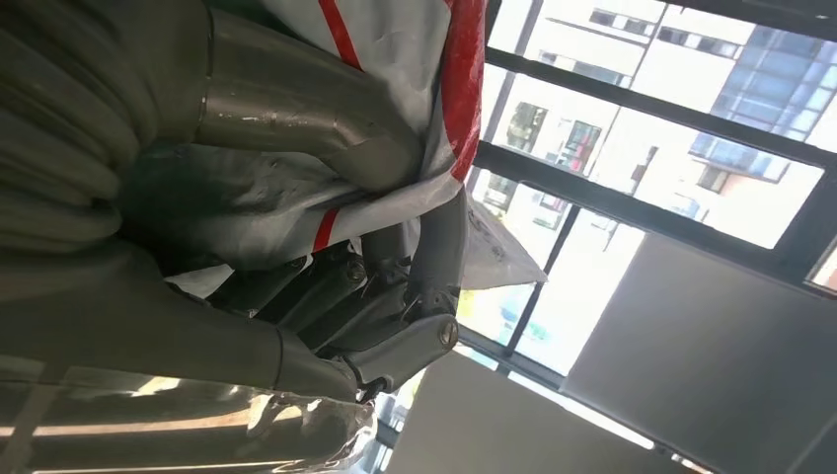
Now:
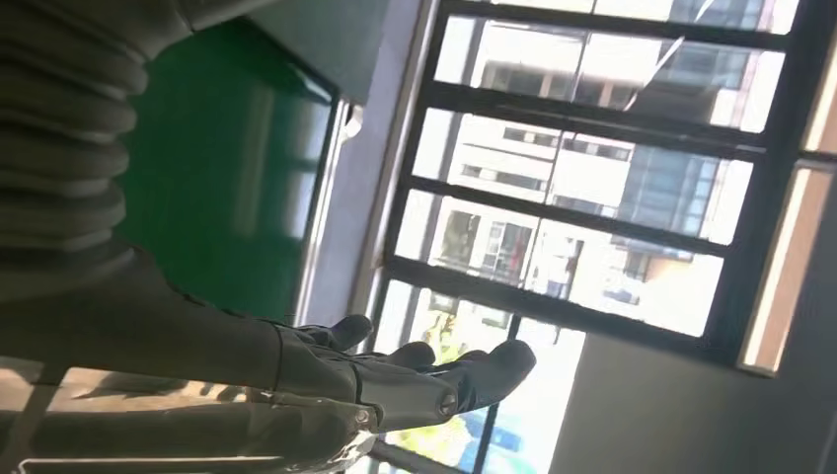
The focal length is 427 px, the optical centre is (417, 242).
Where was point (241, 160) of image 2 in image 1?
out of view
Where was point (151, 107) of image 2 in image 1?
out of view
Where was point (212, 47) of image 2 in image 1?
out of view
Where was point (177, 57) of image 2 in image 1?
out of view
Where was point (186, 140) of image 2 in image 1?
out of view
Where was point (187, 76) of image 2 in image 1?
out of view
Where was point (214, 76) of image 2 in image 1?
out of view
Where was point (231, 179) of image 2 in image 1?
out of view
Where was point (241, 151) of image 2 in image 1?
out of view
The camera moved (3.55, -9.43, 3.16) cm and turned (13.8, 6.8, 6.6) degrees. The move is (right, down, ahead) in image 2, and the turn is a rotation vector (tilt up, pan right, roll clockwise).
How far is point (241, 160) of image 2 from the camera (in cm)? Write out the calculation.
Match in image 1: out of view, so can't triangulate
Depth by eye ≈ 47.0 cm
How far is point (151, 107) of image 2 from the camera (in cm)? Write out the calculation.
Match in image 1: out of view, so can't triangulate
Depth by eye ≈ 34.3 cm
